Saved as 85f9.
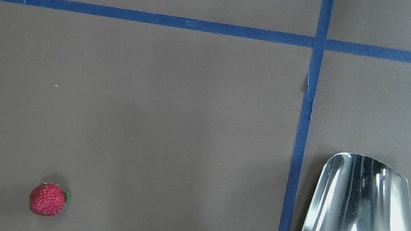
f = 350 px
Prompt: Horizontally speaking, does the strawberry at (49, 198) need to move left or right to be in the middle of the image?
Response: right

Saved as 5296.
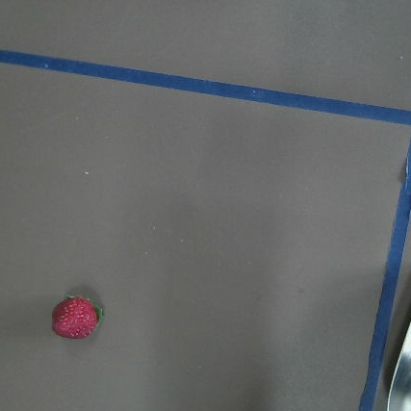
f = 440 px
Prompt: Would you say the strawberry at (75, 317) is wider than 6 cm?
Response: No

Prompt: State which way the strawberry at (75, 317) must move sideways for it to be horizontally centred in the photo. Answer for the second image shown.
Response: right

